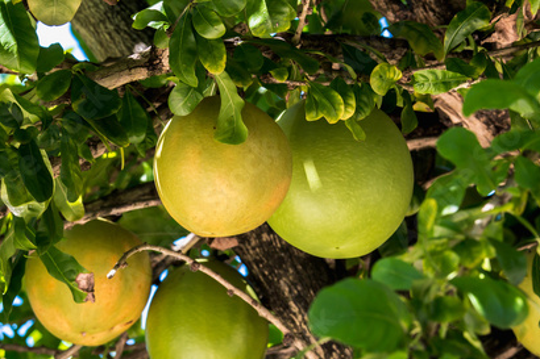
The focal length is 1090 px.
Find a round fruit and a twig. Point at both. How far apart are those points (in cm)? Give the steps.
Round fruit: at (344, 186), depth: about 128.8 cm
Twig: at (239, 293), depth: about 139.5 cm
Offset across the image: about 18.3 cm
Depth offset = 139.5 - 128.8 = 10.7 cm
Total distance = sqrt(offset across the image^2 + depth offset^2) = sqrt(18.3^2 + 10.7^2) = 21.2 cm
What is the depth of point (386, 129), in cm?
132.4
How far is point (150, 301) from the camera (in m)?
1.573
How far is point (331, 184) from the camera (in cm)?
128.8
